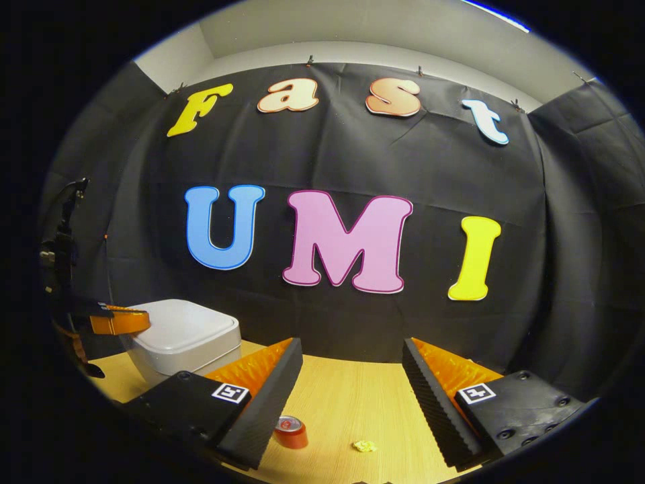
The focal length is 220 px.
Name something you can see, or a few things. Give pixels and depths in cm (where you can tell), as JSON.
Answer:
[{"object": "red pop can", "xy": [290, 431]}, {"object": "desk", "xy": [358, 410], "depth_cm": 24.1}, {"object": "lid", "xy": [183, 329]}, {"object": "yellow crumpled paper", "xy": [364, 446]}]

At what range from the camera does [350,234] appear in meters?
0.45

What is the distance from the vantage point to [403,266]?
441mm

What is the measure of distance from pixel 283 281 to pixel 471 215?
472 mm

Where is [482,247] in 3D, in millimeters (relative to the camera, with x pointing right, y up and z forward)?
(379, -11, 410)

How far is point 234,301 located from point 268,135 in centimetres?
48.8

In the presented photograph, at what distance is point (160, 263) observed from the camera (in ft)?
1.80

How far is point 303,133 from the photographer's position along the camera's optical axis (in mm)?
463

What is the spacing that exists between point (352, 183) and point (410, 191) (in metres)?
0.13

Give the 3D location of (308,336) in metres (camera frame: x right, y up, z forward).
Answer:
(-0.041, -0.263, 0.486)

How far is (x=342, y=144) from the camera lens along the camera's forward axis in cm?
44.7

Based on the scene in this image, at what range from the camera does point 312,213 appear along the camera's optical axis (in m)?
0.46

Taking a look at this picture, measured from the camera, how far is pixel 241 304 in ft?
1.67

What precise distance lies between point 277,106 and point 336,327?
2.162ft

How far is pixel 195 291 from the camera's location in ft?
1.76
